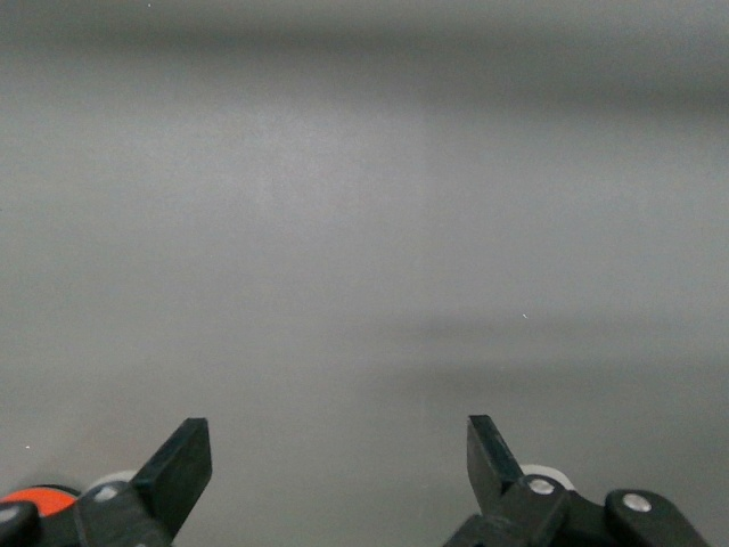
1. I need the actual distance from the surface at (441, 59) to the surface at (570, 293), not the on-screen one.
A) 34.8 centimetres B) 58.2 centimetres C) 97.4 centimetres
A
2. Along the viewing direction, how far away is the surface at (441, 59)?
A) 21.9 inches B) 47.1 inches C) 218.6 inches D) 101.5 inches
A
